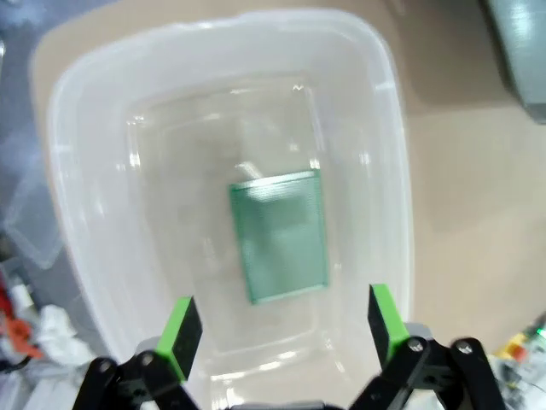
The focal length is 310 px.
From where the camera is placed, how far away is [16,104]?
812mm

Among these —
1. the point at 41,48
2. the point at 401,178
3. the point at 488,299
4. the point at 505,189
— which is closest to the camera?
the point at 401,178

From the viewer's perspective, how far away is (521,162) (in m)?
0.33

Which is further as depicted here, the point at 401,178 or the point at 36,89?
the point at 36,89

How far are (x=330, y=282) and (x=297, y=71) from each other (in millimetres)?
209

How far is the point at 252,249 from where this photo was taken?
0.940 ft

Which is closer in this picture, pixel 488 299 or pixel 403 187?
pixel 403 187

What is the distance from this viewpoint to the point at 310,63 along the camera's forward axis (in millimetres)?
259

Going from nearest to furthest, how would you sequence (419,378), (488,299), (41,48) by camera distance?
(419,378) < (41,48) < (488,299)

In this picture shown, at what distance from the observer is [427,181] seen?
1.007 feet

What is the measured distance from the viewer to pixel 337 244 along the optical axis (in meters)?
0.30

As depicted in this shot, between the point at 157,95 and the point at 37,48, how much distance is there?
150 mm

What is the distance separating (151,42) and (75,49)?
0.14m

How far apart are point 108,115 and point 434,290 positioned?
0.41m

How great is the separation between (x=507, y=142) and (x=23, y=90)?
133.9 centimetres

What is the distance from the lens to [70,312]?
1.01 m

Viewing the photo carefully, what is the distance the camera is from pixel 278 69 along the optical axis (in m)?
0.26

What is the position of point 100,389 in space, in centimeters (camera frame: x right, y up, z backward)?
(-5.5, -5.7, -7.6)

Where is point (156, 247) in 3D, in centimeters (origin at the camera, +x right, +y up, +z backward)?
(-10.7, -3.5, -27.1)

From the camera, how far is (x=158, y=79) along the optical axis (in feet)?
0.77

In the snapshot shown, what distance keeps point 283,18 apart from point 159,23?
14.4 cm

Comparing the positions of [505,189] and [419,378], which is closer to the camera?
[419,378]

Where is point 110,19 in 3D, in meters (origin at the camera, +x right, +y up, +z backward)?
(-0.152, 0.178, -0.223)
